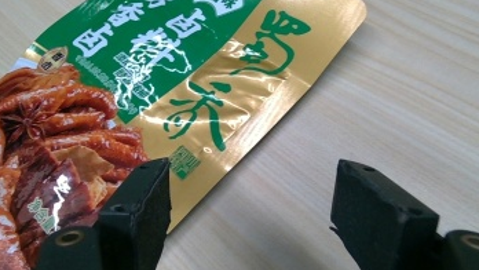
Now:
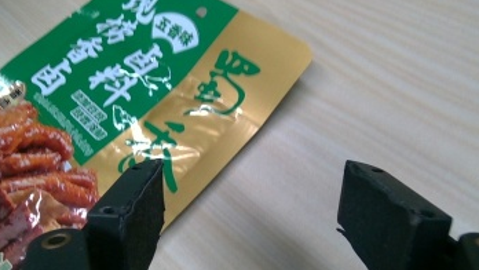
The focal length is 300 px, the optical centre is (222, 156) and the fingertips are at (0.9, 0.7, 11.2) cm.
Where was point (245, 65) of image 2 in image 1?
[294, 24]
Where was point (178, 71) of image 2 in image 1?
[222, 32]
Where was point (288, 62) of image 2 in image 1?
[340, 20]
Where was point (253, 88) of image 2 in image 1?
[303, 48]
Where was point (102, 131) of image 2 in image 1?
[145, 91]
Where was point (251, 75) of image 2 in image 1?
[300, 34]
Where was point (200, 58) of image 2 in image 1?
[245, 20]
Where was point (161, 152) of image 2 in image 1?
[208, 111]
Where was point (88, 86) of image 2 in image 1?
[131, 48]
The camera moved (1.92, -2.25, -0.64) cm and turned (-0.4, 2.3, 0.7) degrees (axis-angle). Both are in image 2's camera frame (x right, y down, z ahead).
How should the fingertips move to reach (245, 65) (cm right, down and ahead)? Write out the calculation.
Match in image 1: (294, 24)
Lens distortion: small
With the camera's turn undone = (294, 24) rotated by (0.4, -2.3, -0.7) degrees = (280, 22)
Disparity in y = 22 - 65 = -43 px
Pixels from centre = 22 - 156 = -134 px
Depth = (focal length * move down - pixels from centre * move ahead) / disparity = (300 * (-2.25) - (-134) * (-0.64)) / (-43) = (-675 - 85.76) / (-43) = -760.76 / (-43) = 17.7 cm
Right of the camera = (x - centre x) * depth / focal length = (245 - 222) * 17.7 / 300 = 1.4 cm
Down from the camera = (y - centre y) * depth / focal length = (65 - 156) * 17.7 / 300 = -5.4 cm
Offset = (right, down, depth) - fingertips = (1.4, -5.4, 17.7) - (0.9, 0.7, 11.2) = (0.5, -6.1, 6.5) cm
Would the fingertips close on that exact spot? no
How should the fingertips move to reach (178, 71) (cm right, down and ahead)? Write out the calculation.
Match in image 1: (222, 32)
Lens distortion: small
With the camera's turn undone = (222, 32) rotated by (0.4, -2.3, -0.7) degrees = (208, 30)
Disparity in y = 30 - 71 = -41 px
Pixels from centre = 30 - 156 = -126 px
Depth = (focal length * move down - pixels from centre * move ahead) / disparity = (300 * (-2.25) - (-126) * (-0.64)) / (-41) = (-675 - 80.64) / (-41) = -755.64 / (-41) = 18.4 cm
Right of the camera = (x - centre x) * depth / focal length = (178 - 222) * 18.4 / 300 = -2.7 cm
Down from the camera = (y - centre y) * depth / focal length = (71 - 156) * 18.4 / 300 = -5.2 cm
Offset = (right, down, depth) - fingertips = (-2.7, -5.2, 18.4) - (0.9, 0.7, 11.2) = (-3.6, -5.9, 7.2) cm
Would the fingertips close on that exact spot? no
